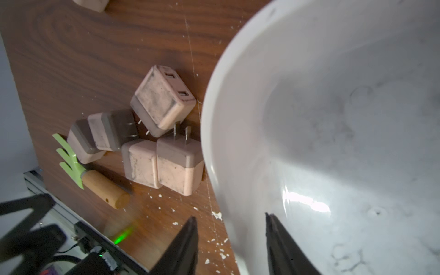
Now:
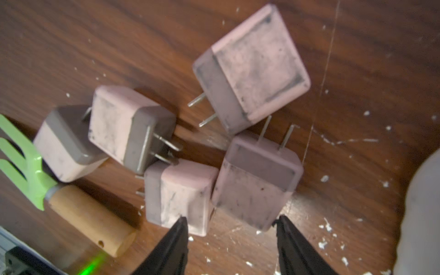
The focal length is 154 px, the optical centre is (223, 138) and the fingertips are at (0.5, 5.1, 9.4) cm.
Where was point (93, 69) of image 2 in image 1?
[90, 94]
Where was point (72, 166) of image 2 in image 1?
[85, 155]
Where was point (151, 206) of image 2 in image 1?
[126, 168]
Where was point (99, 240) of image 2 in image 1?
[106, 198]
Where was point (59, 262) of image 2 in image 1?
[104, 230]
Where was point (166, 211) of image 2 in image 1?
[134, 171]
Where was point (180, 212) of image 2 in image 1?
[141, 172]
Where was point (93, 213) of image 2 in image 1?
[103, 183]
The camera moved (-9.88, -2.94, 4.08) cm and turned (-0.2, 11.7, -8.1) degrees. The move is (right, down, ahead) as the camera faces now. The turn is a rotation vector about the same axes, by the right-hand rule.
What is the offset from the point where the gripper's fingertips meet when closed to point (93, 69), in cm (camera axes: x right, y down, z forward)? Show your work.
Match in image 1: (90, 94)
Lens distortion: small
With the camera's turn undone = (90, 94) rotated by (0.2, -11.7, 8.1) degrees = (33, 58)
Shift in x = 33 - 93 = -60 px
Pixels from centre = 33 - 223 = -190 px
Depth = (focal length * move right - pixels from centre * move ahead) / shift = (154 * (-9.88) - (-190) * 4.08) / (-60) = (-1521.52 - (-775.2)) / (-60) = -746.32 / (-60) = 12.4 cm
Right of the camera: about -10.5 cm
Down from the camera: about -5.2 cm
Offset = (right, down, depth) - fingertips = (-10.5, -5.2, 12.4) - (0.5, 5.1, 9.4) = (-11.0, -10.3, 3.0) cm
If I closed now, would that point be between the fingertips? no
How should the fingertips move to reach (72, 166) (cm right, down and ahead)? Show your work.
Match in image 1: (85, 155)
Lens distortion: small
With the camera's turn undone = (85, 155) rotated by (0.2, -11.7, 8.1) degrees = (13, 132)
Shift in x = 13 - 72 = -59 px
Pixels from centre = 13 - 223 = -210 px
Depth = (focal length * move right - pixels from centre * move ahead) / shift = (154 * (-9.88) - (-210) * 4.08) / (-59) = (-1521.52 - (-856.8)) / (-59) = -664.72 / (-59) = 11.3 cm
Right of the camera = (x - centre x) * depth / focal length = (72 - 223) * 11.3 / 154 = -11.1 cm
Down from the camera = (y - centre y) * depth / focal length = (166 - 138) * 11.3 / 154 = 2.1 cm
Offset = (right, down, depth) - fingertips = (-11.1, 2.1, 11.3) - (0.5, 5.1, 9.4) = (-11.6, -3.0, 1.9) cm
If I closed now, would that point be between the fingertips? no
